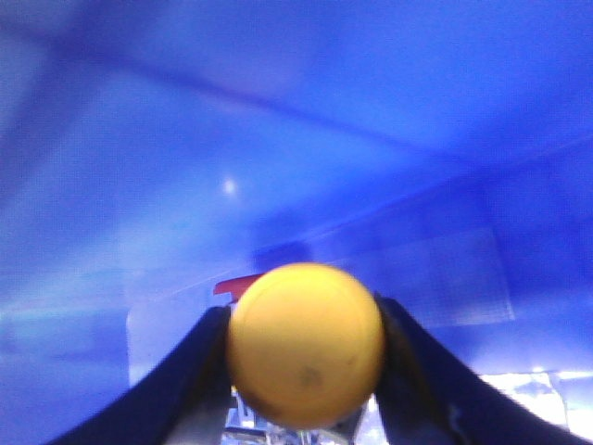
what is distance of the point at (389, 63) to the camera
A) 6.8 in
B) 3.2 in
B
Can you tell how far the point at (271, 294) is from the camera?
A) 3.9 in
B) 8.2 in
A
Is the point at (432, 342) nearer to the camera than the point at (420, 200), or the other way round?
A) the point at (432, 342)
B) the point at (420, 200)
A
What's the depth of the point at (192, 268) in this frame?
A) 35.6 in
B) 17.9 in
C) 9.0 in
C
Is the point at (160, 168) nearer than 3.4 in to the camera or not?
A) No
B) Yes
A
